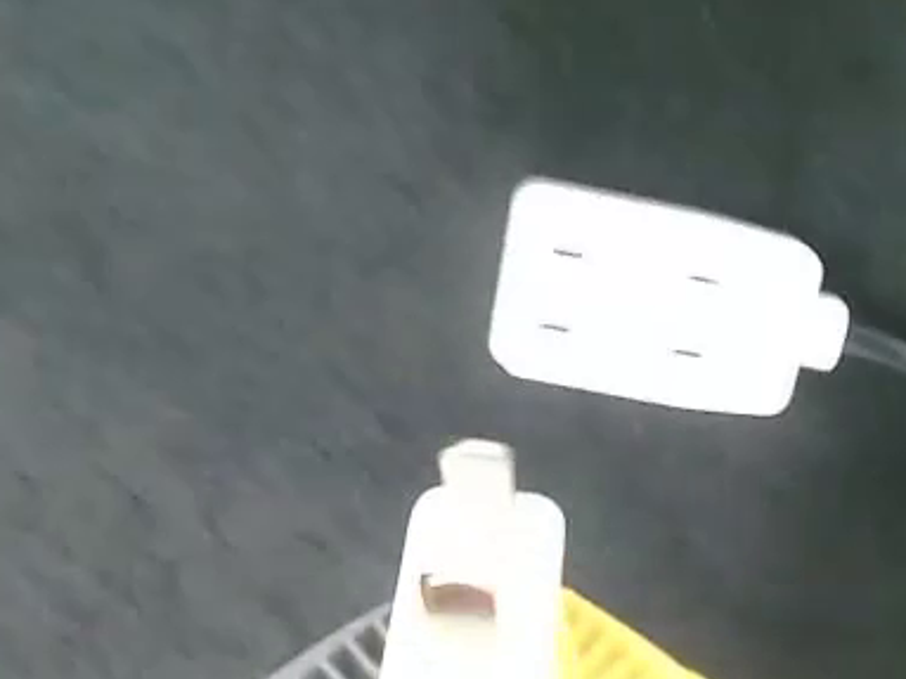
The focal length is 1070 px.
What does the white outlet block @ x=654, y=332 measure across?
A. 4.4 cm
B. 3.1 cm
B
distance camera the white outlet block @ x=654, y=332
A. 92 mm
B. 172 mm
B
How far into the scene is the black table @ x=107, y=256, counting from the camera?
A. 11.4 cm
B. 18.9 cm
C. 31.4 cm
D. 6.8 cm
B
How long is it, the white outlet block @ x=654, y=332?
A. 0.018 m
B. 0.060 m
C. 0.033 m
B
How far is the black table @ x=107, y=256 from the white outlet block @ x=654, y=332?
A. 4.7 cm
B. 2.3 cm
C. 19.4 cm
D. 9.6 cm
D
